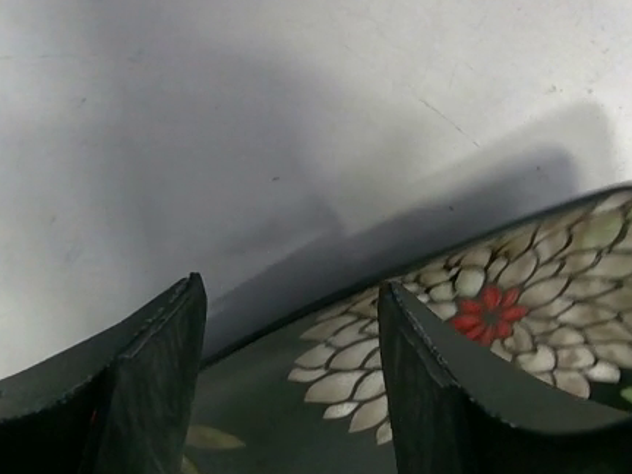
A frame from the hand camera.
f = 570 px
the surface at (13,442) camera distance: 2.3 inches
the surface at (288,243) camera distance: 6.7 inches
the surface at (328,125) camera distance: 6.0 inches
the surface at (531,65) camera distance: 6.5 inches
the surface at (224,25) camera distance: 5.0 inches
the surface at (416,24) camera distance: 5.6 inches
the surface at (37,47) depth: 4.5 inches
